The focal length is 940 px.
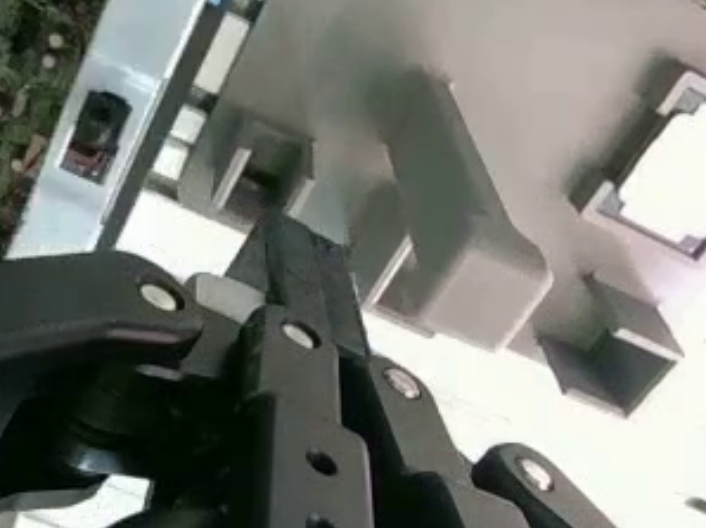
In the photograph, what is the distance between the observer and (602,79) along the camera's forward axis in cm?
36.6

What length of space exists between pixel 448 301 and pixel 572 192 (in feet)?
0.53

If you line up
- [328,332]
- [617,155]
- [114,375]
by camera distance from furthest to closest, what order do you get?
[617,155] > [328,332] > [114,375]

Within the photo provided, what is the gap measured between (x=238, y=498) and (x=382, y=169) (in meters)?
0.30

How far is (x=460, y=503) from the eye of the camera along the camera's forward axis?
0.324ft

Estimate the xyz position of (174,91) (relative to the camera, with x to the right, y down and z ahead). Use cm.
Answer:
(-6.6, -6.3, 34.3)

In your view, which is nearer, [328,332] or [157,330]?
[157,330]

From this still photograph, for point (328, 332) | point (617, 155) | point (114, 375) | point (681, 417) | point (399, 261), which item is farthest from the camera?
point (681, 417)

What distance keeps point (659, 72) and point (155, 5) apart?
0.792 ft

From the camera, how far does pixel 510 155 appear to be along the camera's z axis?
378 millimetres

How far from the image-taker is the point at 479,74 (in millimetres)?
361

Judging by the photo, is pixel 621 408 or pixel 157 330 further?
pixel 621 408

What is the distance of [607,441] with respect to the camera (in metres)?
0.46

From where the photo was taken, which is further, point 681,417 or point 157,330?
point 681,417

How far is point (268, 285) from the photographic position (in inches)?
5.71

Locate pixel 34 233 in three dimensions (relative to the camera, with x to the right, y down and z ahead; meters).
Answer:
(-0.069, -0.007, 0.198)

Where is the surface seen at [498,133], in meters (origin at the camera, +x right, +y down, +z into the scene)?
(0.055, -0.050, 0.373)

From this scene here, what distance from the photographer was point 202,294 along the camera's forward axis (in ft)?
0.43

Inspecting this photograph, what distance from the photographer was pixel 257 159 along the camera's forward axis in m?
0.36

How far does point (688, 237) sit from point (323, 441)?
1.054 feet

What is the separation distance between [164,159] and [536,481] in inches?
11.01

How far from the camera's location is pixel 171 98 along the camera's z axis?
1.130 ft

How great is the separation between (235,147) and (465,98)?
0.09 meters
